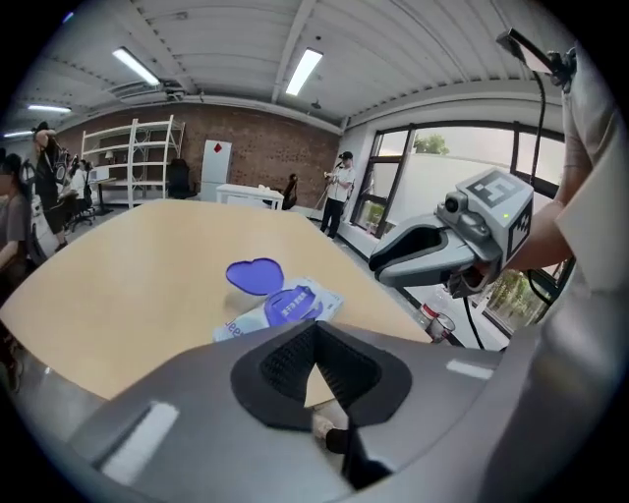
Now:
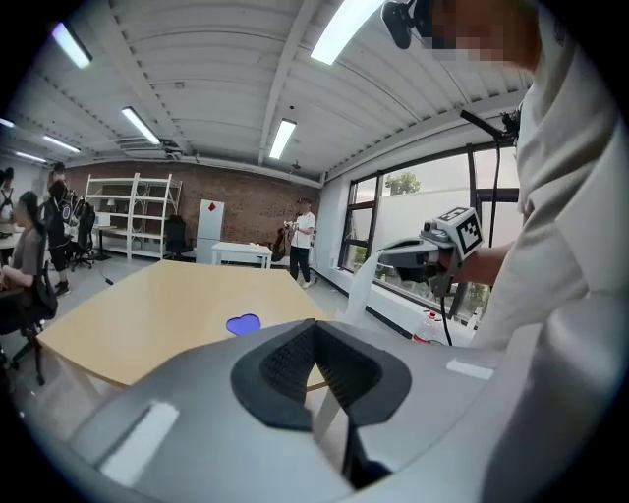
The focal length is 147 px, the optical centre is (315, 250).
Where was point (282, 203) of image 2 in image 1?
[296, 147]
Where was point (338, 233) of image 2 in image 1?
[355, 186]
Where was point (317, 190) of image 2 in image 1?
[337, 136]
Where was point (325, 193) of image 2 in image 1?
[345, 140]
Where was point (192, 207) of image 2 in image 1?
[196, 150]
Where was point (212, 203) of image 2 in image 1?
[218, 144]
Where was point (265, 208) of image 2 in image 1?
[277, 152]
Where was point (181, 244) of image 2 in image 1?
[184, 188]
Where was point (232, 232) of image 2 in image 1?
[239, 176]
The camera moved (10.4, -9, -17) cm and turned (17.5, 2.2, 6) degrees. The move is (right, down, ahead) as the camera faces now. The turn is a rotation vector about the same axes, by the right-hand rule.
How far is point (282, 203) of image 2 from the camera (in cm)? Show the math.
Same point in image 1: (296, 147)
Lens distortion: too large to triangulate
Depth by eye: about 430.8 cm
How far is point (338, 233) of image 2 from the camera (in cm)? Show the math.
Same point in image 1: (355, 186)
Lens distortion: small
With the camera's turn undone = (355, 186) rotated by (-17.5, -2.2, -6) degrees = (342, 232)
Parallax in x = 342 - 338 = 4 px, too small to triangulate
Depth by eye: about 382.6 cm
